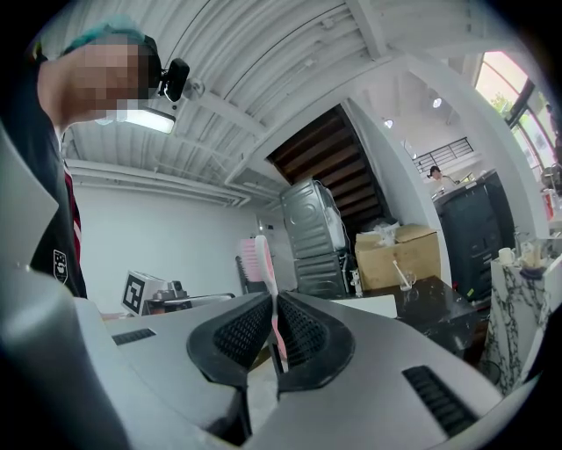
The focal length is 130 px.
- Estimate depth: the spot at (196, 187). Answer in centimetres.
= 200.1
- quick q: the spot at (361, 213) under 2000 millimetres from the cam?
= no
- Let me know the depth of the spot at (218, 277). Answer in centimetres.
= 210.6
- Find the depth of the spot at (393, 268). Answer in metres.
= 0.659
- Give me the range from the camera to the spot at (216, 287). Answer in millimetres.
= 2016
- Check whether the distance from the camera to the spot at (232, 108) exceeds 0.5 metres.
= yes
